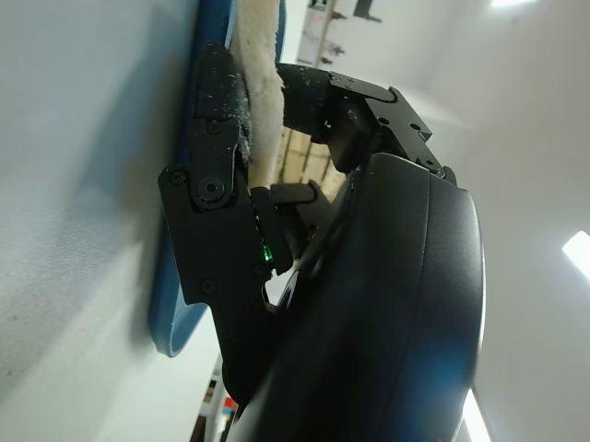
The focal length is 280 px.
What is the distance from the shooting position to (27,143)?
67mm

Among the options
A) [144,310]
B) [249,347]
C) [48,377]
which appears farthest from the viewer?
[144,310]

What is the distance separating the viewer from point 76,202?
89 mm

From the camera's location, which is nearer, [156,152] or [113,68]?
[113,68]

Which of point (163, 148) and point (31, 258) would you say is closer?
point (31, 258)

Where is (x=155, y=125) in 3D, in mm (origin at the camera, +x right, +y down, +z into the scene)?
(-56, -39, 119)

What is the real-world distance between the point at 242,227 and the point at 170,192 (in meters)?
0.022

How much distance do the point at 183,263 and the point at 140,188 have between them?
67 millimetres

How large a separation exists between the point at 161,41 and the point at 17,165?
0.234ft

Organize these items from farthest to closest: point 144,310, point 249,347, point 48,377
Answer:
point 144,310 → point 48,377 → point 249,347

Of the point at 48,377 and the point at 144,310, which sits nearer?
the point at 48,377

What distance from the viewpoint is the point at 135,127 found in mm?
108

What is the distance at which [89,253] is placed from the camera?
10.2 centimetres

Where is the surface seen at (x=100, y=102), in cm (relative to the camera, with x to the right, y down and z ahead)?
(-5.9, -3.6, 8.7)

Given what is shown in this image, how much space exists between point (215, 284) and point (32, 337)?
6.6 cm

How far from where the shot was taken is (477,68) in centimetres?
288.4

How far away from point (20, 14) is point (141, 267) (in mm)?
114

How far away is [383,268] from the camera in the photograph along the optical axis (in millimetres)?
56

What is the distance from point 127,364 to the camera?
0.160 metres

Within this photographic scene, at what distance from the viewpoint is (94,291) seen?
0.111m

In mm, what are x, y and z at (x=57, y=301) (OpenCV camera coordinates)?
(-77, 29, 92)

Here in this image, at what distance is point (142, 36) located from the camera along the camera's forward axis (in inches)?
3.81

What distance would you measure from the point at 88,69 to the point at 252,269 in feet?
0.245
